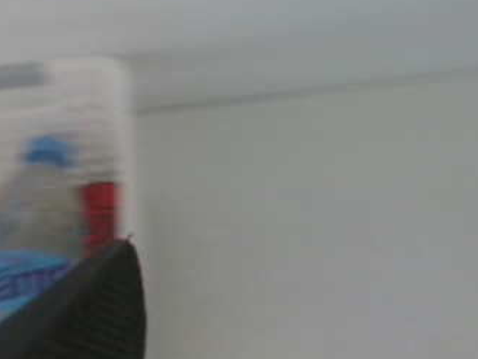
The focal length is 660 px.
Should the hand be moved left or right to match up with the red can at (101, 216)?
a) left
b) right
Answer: a
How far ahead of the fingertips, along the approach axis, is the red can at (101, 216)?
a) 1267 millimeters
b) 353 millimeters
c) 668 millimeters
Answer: b
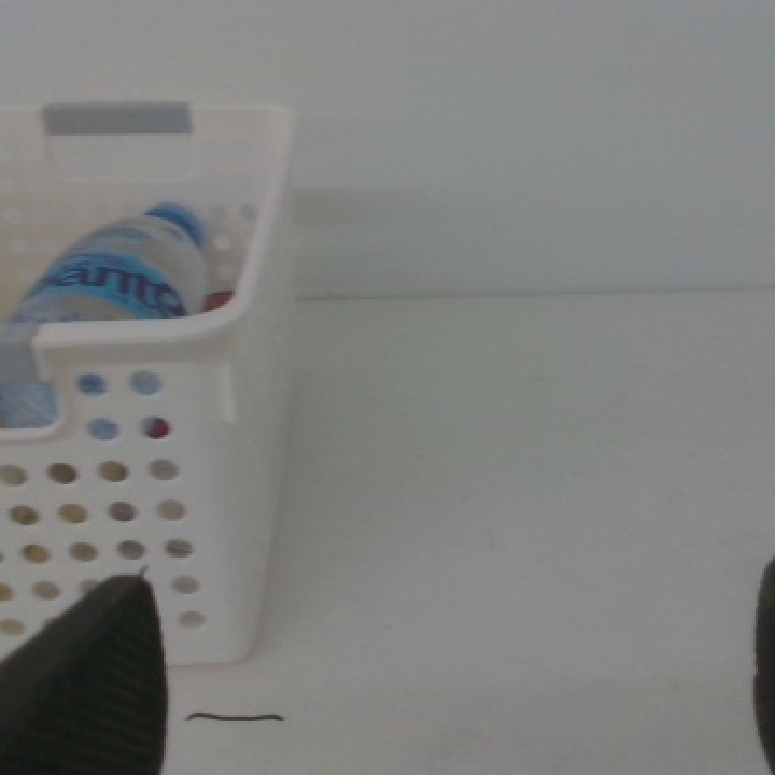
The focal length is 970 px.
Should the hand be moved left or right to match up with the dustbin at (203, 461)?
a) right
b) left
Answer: b
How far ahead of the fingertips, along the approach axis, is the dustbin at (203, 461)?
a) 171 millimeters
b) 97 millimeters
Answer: a
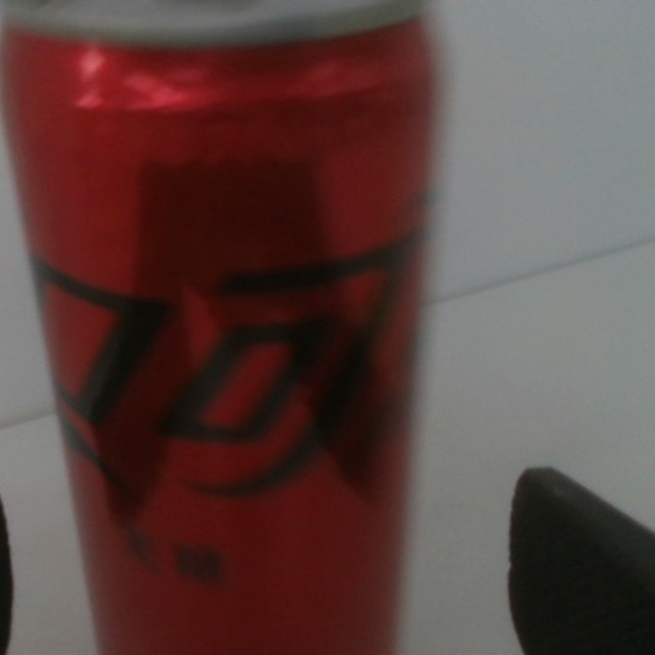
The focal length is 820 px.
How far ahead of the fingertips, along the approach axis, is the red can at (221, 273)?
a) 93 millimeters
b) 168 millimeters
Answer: b
